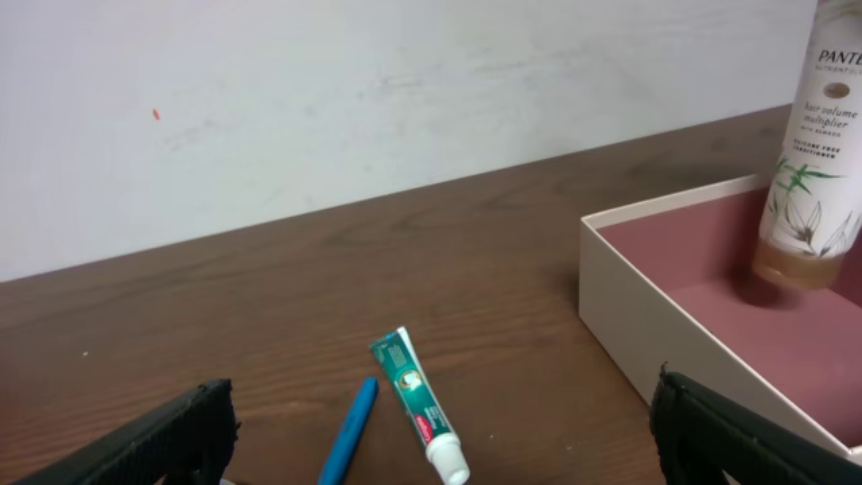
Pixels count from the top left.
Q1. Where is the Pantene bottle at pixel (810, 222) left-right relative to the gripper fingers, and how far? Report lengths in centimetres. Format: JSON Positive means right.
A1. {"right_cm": 24.1}

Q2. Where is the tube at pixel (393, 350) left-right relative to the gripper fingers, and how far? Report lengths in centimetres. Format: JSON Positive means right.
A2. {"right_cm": -3.0}

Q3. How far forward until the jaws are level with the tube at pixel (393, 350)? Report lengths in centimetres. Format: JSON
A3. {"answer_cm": 19.2}

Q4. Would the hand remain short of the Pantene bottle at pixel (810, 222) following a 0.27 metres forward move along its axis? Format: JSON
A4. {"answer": false}

